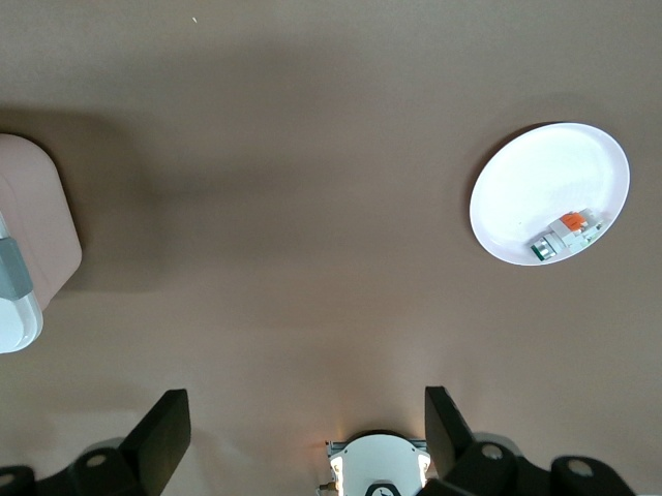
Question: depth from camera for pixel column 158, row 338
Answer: 63.5 centimetres

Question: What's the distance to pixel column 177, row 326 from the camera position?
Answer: 62.0 centimetres

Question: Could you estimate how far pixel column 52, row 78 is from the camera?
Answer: 44.4 centimetres

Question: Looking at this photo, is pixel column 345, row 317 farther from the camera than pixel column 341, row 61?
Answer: yes

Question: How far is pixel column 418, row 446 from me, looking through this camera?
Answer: 74.9 centimetres

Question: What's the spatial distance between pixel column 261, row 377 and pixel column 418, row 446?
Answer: 33.1 centimetres

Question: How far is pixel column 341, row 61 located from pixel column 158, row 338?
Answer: 49.3 centimetres

